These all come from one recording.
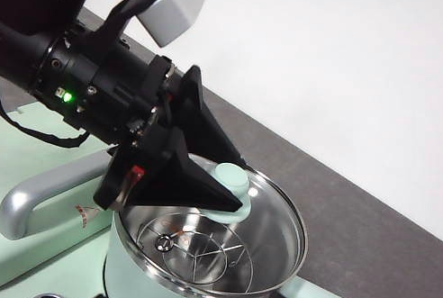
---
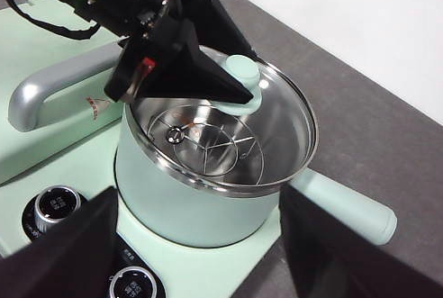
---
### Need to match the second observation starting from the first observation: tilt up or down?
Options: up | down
down

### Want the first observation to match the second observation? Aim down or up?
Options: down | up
down

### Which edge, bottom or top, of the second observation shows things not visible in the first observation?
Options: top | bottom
bottom

